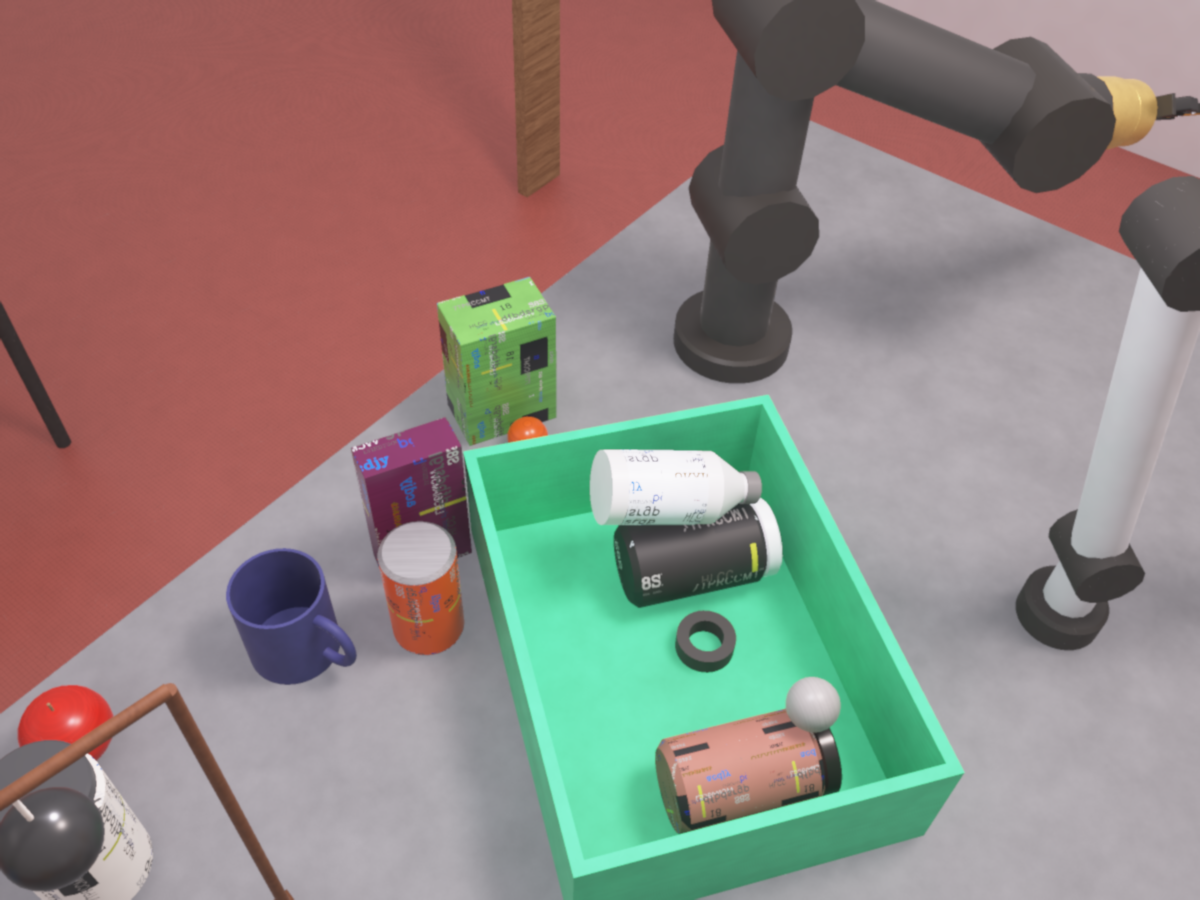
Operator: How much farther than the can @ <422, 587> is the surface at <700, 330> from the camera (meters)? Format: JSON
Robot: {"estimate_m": 0.331}
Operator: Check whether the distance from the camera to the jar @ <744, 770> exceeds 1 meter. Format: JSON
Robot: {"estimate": false}
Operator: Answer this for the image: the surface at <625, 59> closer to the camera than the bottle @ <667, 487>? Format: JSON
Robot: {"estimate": false}
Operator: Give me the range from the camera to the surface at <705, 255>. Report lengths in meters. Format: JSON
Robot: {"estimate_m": 1.390}
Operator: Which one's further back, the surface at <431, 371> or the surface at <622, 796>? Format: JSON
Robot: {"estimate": "surface at <431, 371>"}
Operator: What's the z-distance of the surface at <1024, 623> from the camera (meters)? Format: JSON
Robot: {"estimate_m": 1.033}
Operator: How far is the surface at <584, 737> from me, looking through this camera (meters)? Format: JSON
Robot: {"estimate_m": 0.950}
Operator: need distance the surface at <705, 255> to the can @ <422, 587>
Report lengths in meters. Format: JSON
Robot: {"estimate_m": 0.659}
